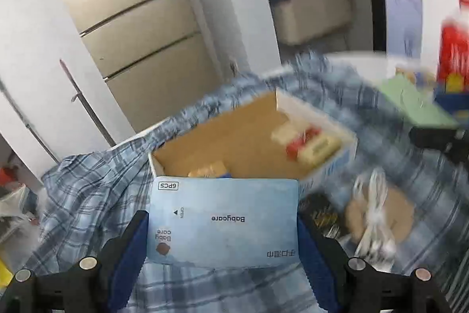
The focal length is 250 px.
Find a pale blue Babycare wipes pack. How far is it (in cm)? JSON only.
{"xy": [203, 222], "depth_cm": 11.0}
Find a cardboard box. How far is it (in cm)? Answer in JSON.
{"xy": [237, 137], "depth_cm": 40.4}
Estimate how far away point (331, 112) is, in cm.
38.1
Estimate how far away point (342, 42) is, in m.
2.021
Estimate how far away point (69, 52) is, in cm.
124.2
